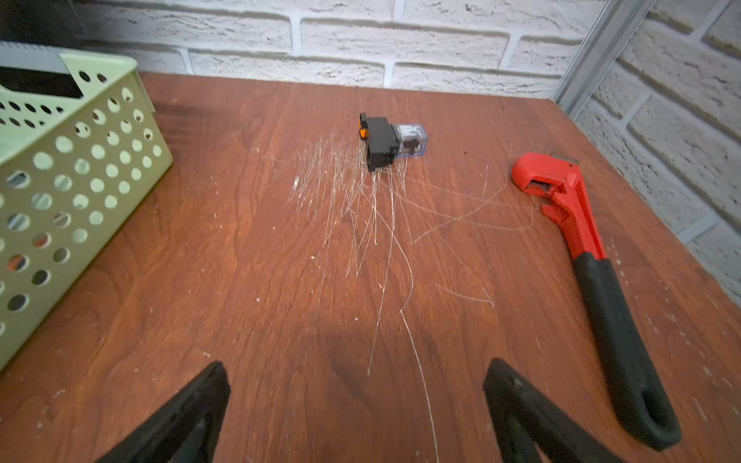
1. Which way is the wrench at (595,281) from the fingertips, left or right, and how far, in centimetres? Digits only. Count left as positive.
-16.4
2. Report the distance the wrench at (595,281) lies ahead of the fingertips along the gripper's heading. Use centimetres. Digits only.
8.6
